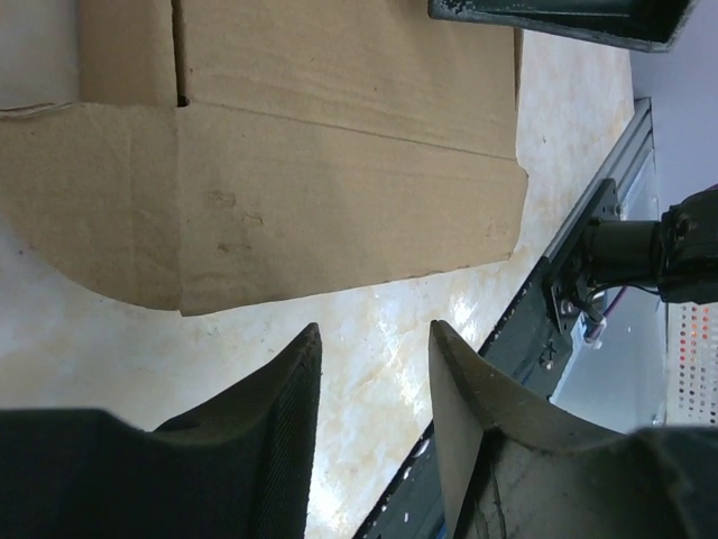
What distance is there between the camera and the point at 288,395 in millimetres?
89

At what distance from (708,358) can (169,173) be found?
95.7 centimetres

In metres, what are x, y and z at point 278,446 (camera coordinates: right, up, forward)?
(-0.013, -0.028, 0.077)

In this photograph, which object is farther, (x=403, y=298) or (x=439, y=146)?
(x=403, y=298)

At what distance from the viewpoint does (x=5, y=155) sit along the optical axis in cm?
9.6

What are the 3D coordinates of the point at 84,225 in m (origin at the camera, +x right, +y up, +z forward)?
(-0.058, 0.009, 0.105)

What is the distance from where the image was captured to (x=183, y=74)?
0.11 m

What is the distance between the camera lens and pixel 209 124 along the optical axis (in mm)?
116

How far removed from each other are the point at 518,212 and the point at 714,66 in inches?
20.92

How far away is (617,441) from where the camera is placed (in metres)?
0.04

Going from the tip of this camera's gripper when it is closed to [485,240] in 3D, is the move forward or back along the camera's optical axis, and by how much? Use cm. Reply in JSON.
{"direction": "forward", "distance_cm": 7.5}

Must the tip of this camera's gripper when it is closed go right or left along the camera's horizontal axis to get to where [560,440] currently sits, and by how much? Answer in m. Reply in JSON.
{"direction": "right", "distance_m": 0.022}

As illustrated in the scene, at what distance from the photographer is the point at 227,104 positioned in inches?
4.71

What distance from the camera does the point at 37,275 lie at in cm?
14.0

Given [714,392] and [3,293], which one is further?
[714,392]

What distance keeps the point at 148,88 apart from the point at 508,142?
169 mm

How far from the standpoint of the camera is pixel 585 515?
0.144ft

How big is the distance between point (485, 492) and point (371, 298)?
7.10 inches

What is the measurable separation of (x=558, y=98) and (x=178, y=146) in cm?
38.6

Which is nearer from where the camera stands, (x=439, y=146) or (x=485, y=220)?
(x=439, y=146)

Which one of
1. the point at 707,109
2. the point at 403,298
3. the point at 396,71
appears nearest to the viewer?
the point at 396,71

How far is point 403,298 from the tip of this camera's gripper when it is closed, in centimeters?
12.0

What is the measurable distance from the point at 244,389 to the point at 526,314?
0.33m

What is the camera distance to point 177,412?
0.573 ft

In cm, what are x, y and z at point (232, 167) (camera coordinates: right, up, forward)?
(-3.1, 2.5, 12.2)

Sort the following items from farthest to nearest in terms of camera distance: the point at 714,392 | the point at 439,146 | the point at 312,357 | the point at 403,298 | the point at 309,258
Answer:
1. the point at 714,392
2. the point at 403,298
3. the point at 439,146
4. the point at 309,258
5. the point at 312,357

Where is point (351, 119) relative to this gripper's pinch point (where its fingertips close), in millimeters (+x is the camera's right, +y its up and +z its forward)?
(-8, 66, 2)
